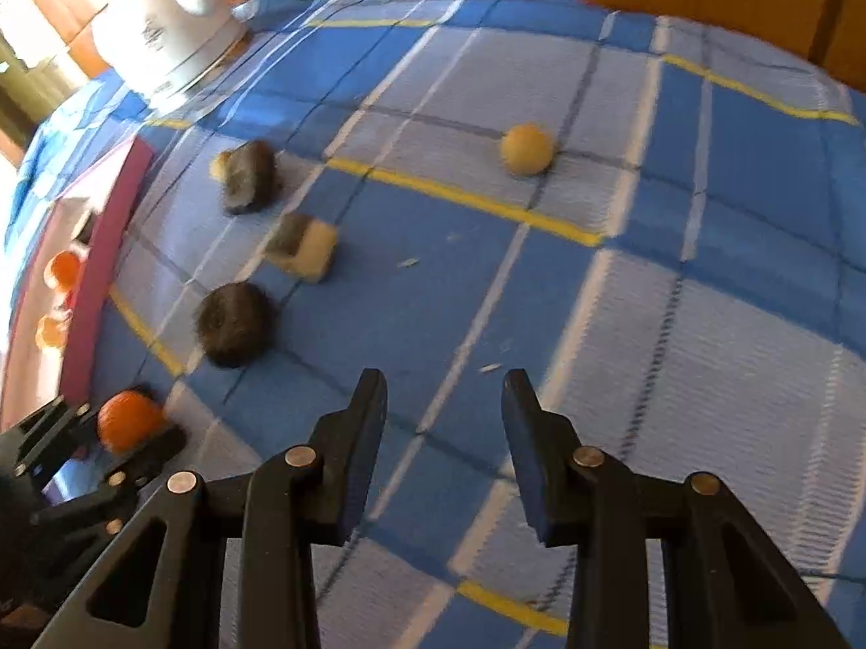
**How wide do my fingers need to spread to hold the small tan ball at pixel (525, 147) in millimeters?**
26mm

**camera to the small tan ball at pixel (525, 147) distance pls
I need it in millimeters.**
182mm

